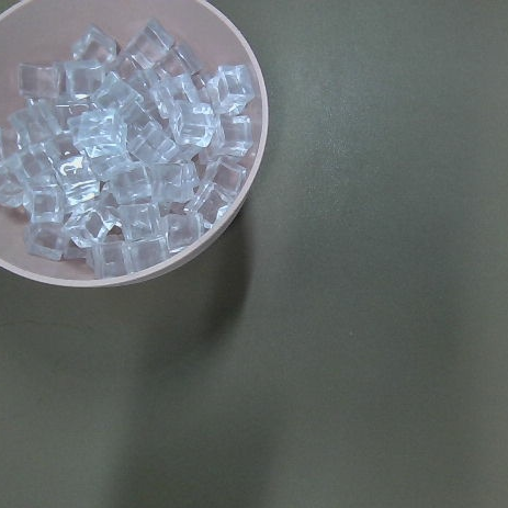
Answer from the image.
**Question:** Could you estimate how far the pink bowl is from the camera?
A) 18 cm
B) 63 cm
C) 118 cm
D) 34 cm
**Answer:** D

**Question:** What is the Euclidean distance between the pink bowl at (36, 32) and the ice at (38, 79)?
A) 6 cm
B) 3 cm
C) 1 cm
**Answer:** B

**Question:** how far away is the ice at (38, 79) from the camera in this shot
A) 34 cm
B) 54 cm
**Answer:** A

